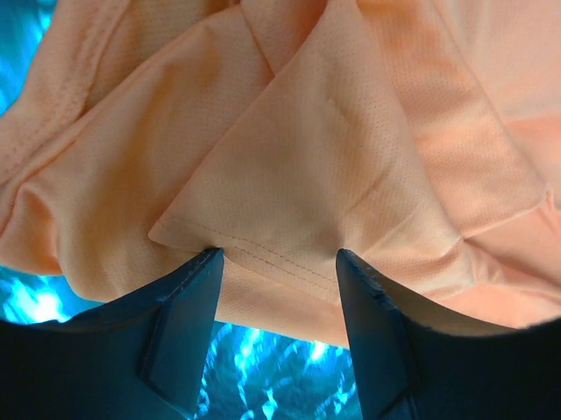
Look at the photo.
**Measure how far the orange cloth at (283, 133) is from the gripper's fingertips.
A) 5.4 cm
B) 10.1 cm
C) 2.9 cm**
A)

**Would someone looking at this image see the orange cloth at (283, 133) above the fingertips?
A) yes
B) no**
A)

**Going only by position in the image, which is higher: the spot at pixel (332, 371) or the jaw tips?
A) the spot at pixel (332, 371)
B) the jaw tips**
B)

